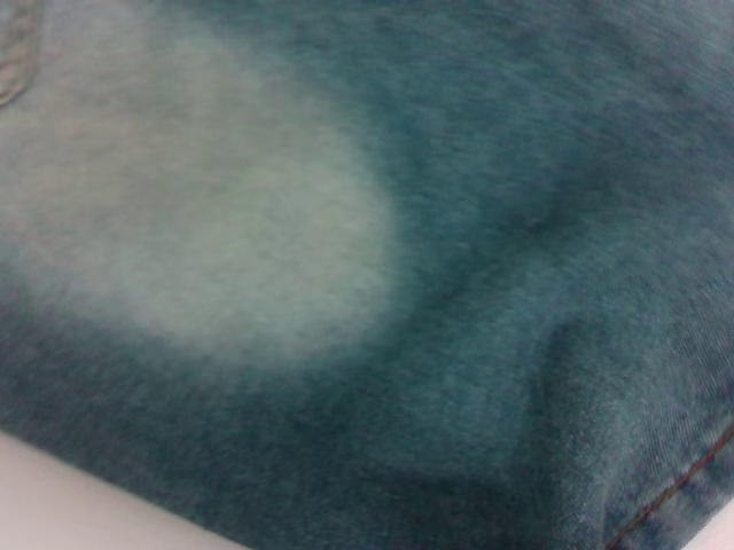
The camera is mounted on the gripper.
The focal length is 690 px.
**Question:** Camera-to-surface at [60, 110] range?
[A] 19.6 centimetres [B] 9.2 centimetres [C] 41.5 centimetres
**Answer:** A

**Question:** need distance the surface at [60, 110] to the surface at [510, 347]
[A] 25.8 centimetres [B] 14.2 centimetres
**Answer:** B

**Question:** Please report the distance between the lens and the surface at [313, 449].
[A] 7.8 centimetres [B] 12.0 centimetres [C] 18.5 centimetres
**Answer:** C

